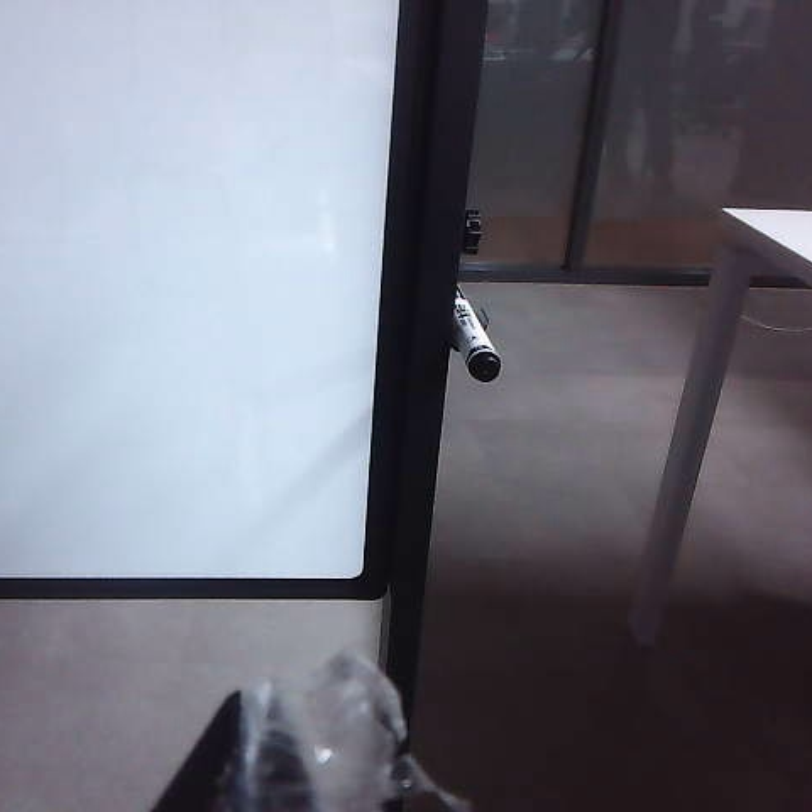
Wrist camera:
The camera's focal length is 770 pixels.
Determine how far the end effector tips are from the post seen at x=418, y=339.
31.6 centimeters

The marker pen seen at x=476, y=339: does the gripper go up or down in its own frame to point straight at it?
down

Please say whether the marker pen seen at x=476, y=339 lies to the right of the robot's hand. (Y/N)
Y

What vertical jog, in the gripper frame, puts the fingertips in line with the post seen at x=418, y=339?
down: 9.8 centimeters

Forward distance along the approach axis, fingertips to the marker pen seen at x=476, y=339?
27.3 centimeters

